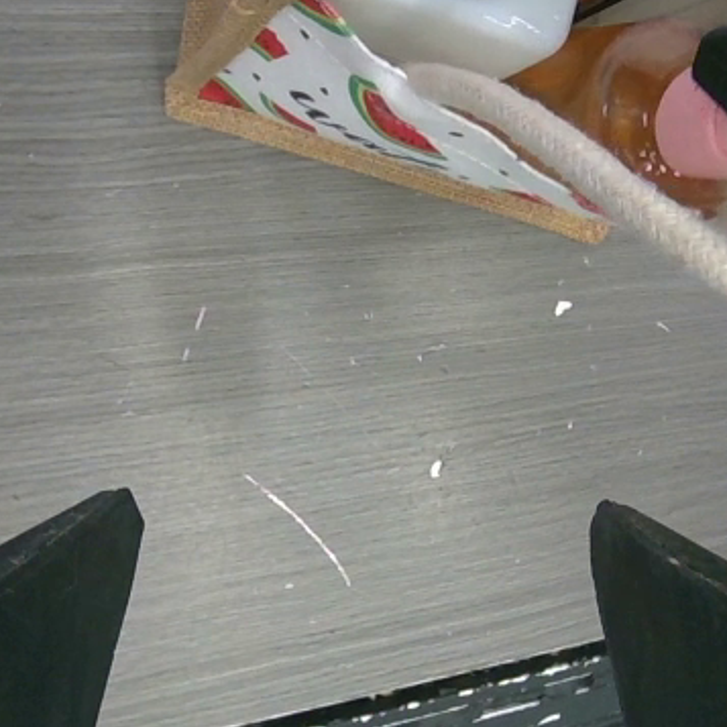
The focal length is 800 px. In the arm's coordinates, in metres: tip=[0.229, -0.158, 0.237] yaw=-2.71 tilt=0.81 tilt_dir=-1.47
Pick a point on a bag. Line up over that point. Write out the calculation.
Bag: at (273, 70)
Spot straight below the gripper: (206, 397)
Error right in the image ≈ 0.013 m
Error up in the image ≈ 0.119 m
Image right, in the arm's axes = (cos(yaw), sin(yaw)) = (cos(-2.71), sin(-2.71)) = (-0.908, -0.418)
Image up, in the arm's axes = (-sin(yaw), cos(yaw)) = (0.418, -0.908)
Move = error right · image right + error up · image up = 0.013 · (-0.908, -0.418) + 0.119 · (0.418, -0.908) = (0.038, -0.113) m
Goal = tip + move = (0.229, -0.158) + (0.038, -0.113) = (0.267, -0.271) m
Length of the move = √(0.038² + (-0.113)²) = 0.119 m
Lined up before the move (within 0.02 m)? 0.119 ≥ 0.02, so no
